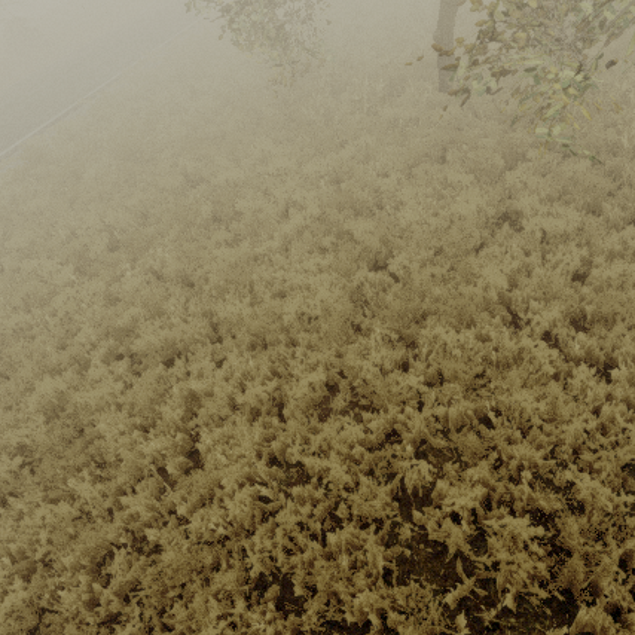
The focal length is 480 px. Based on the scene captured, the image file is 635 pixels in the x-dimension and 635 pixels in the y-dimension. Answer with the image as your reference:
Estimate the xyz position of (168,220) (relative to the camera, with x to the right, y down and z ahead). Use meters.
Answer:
(-3.00, -2.02, 9.80)

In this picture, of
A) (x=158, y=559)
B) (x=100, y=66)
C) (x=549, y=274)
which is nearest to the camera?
(x=158, y=559)

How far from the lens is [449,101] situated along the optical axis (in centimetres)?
1112

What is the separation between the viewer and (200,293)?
854 cm

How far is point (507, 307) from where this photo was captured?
22.0 ft

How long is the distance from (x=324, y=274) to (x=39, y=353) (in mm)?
4874

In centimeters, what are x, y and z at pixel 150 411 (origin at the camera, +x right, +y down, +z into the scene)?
(-223, 123, 680)

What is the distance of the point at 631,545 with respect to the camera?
3973mm

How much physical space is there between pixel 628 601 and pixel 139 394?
573cm

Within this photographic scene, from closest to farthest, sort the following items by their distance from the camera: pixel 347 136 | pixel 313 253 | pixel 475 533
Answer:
pixel 475 533 < pixel 313 253 < pixel 347 136

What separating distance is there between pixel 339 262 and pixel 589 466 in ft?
14.3

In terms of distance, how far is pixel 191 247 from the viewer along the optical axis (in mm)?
8744

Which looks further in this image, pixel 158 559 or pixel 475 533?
pixel 158 559

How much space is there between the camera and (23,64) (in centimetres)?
2627

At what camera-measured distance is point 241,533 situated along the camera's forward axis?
5488 mm

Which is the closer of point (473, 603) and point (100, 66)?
point (473, 603)

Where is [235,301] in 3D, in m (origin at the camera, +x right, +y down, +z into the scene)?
(-1.24, -0.29, 7.49)

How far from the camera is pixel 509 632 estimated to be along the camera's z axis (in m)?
4.23

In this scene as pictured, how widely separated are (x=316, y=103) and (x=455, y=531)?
11.1m

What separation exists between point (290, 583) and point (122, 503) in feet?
7.36

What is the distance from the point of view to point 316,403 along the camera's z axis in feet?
21.1

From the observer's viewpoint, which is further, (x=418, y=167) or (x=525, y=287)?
(x=418, y=167)

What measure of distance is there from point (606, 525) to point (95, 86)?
22.5 metres
